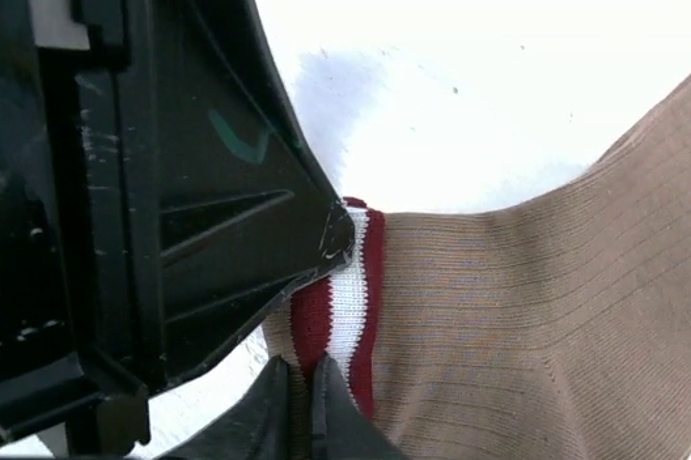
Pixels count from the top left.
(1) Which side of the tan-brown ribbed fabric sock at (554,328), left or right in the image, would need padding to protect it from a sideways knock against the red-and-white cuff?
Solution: Left.
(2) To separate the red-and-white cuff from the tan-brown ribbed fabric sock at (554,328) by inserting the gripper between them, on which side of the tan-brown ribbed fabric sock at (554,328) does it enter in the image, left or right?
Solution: Left.
